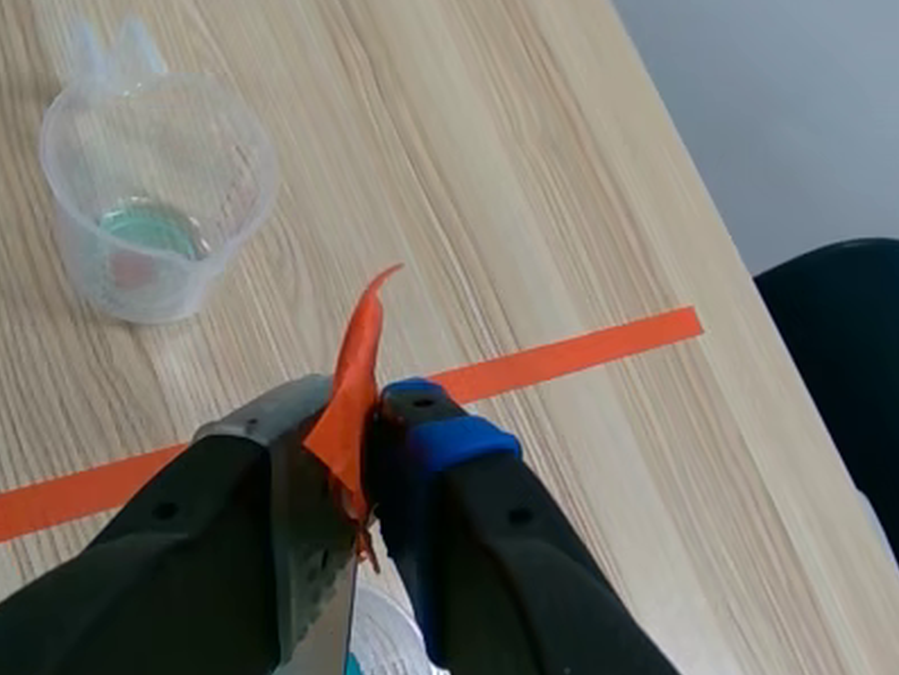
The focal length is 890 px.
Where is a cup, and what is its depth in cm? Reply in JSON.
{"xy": [157, 159], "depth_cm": 43.7}
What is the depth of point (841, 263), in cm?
61.4
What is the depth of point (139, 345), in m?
0.422
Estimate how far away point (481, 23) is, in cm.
59.3
